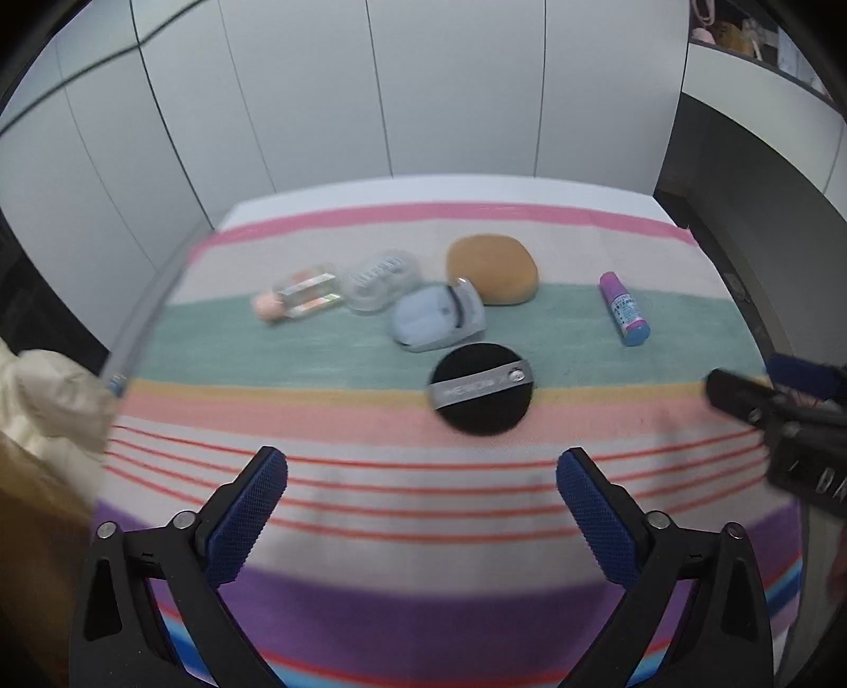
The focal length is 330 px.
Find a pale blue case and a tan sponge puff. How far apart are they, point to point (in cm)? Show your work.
Pale blue case: at (436, 316), depth ≈ 19.0 cm
Tan sponge puff: at (492, 268), depth ≈ 21.0 cm
Offset across the image ≈ 5.3 cm
Depth offset = 21.0 − 19.0 = 2.0 cm
Straight-line distance = √(offset across the image² + depth offset²) = √(5.3² + 2.0²) = 5.7 cm
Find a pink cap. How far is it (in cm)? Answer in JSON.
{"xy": [269, 306], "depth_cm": 20.2}
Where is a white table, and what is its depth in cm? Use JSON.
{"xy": [423, 189], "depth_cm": 30.6}
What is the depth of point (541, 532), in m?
0.133
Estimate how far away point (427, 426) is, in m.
0.169
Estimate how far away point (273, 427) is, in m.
0.173
